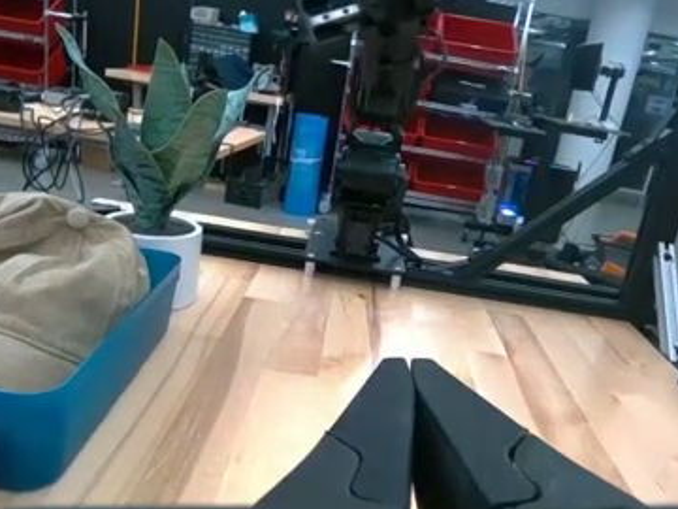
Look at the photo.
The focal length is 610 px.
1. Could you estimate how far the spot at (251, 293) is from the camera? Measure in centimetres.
67.2 centimetres
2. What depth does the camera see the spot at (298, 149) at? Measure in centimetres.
440.0 centimetres
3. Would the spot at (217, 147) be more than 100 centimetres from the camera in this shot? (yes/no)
no
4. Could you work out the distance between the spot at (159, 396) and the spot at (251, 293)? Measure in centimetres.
23.5 centimetres
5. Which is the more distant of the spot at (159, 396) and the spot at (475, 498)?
the spot at (159, 396)
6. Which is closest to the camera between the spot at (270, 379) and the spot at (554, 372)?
the spot at (270, 379)
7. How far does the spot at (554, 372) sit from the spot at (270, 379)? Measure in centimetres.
28.8 centimetres
